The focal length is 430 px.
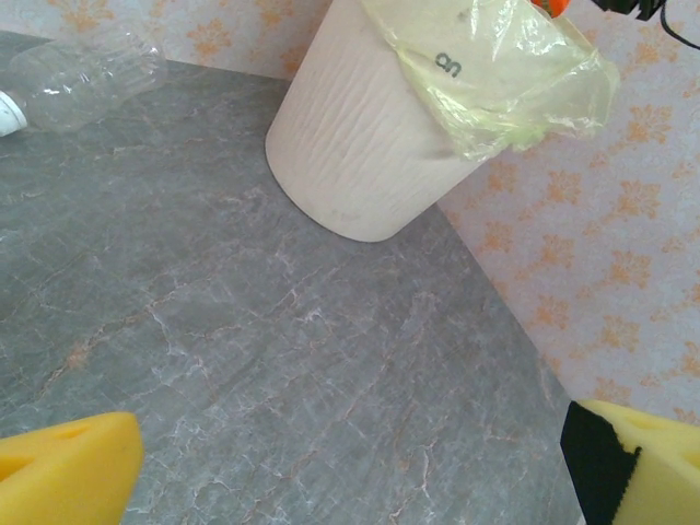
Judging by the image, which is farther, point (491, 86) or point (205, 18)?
point (205, 18)

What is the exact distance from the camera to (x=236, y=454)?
1.036 ft

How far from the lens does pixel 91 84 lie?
1.214ft

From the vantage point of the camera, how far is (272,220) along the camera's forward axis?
0.47 meters

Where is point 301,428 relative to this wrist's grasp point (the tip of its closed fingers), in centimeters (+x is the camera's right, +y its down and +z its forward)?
(-3.7, 10.2, 26.2)

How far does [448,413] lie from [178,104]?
461mm

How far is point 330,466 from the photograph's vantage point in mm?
352

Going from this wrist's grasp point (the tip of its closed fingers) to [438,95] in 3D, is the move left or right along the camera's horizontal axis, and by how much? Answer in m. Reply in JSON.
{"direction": "right", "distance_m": 0.078}

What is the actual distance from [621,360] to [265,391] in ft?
1.69

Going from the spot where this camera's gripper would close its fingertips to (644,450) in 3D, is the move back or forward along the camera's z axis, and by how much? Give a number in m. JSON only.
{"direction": "back", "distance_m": 0.027}

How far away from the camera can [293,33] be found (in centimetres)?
59.8

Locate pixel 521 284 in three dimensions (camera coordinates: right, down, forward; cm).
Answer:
(28.1, 3.4, 68.2)

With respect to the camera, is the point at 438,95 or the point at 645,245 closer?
the point at 438,95

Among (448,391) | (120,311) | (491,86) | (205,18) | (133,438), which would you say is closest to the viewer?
(133,438)

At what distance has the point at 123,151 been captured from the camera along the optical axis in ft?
1.35

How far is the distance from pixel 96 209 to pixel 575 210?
0.60m

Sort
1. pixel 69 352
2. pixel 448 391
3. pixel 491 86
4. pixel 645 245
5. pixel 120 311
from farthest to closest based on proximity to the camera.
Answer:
1. pixel 645 245
2. pixel 448 391
3. pixel 491 86
4. pixel 120 311
5. pixel 69 352

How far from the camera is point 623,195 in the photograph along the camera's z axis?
56.7 cm

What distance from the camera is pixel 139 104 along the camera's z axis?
0.46 metres

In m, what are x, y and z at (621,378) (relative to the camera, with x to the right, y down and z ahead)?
(0.392, 0.163, 0.602)

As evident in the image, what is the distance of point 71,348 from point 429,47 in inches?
13.67

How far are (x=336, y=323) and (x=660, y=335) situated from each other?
0.44 m

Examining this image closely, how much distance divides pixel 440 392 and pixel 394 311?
0.337 feet

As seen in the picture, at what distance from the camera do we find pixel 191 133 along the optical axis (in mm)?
478

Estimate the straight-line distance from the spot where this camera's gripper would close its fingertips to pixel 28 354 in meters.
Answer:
0.28

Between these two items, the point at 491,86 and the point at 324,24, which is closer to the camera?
the point at 491,86

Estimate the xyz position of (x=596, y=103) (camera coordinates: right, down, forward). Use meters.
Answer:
(0.220, -0.140, 0.373)
